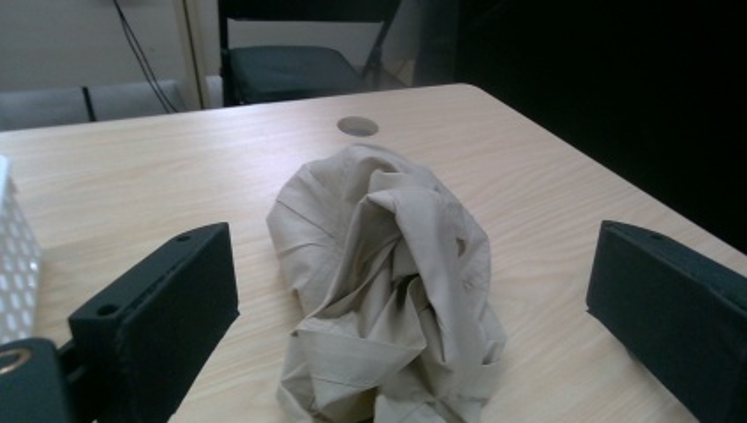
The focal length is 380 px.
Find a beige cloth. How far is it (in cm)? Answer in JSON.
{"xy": [397, 339], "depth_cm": 17.1}
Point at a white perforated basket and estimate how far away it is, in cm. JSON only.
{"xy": [20, 247], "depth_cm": 21.8}
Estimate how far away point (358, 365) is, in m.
0.154
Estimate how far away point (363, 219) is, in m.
0.178
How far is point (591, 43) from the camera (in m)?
1.009
